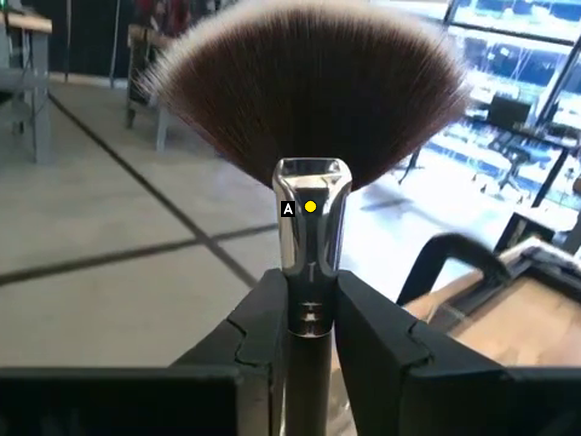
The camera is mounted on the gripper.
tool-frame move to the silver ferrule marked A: left 0.002 meters / up 0.027 meters / back 0.008 meters
